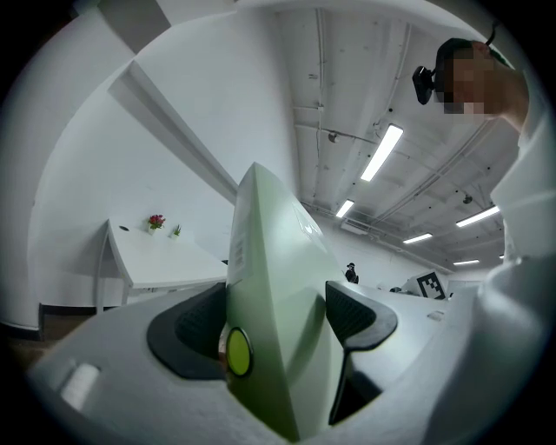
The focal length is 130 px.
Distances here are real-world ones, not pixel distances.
The straight-line distance between the spot at pixel (354, 210) and the spot at pixel (206, 178) is 4825 millimetres.
The distance between the lens and the spot at pixel (235, 330) is 74 millimetres.
Relative to the camera, the spot at pixel (354, 210) sits at a depth of 4431 millimetres.
In camera coordinates, the spot at pixel (315, 310) has a depth of 97 millimetres.
Of the spot at pixel (206, 178) and the spot at pixel (296, 275), the one farther from the camera is the spot at pixel (206, 178).
Measured in 3D, the distance from the spot at pixel (315, 310) to the spot at pixel (296, 275) is 37 millimetres.
The distance between the lens and the spot at pixel (320, 164) is 3072 millimetres.
The spot at pixel (326, 116) lies at roughly 1791 millimetres from the camera.
